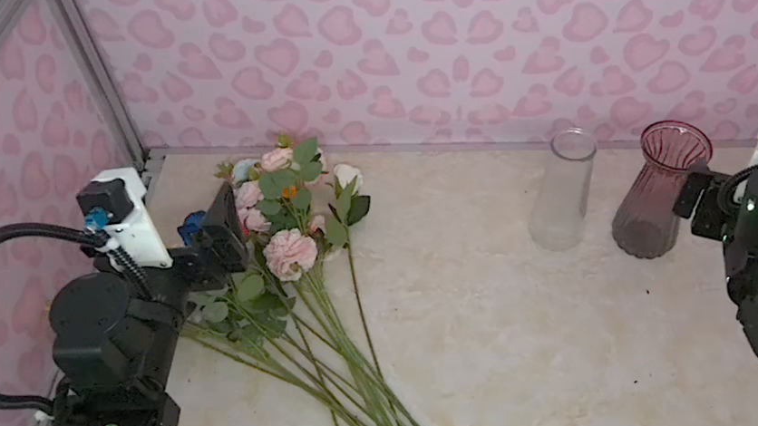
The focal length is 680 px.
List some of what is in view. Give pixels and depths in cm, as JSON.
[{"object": "pink rose spray stem", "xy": [305, 342], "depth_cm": 96.7}, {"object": "clear glass vase", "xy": [555, 226], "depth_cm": 112.0}]
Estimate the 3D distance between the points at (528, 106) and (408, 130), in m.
0.219
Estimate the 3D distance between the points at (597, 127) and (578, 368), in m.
0.478
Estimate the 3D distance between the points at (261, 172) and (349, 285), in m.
0.234
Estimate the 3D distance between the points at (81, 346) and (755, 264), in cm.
55.2
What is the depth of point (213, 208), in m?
0.624
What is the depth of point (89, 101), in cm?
113.0
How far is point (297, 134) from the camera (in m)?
1.245
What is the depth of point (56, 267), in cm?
103.3
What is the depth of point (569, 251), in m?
1.082
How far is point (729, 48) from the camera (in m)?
1.106
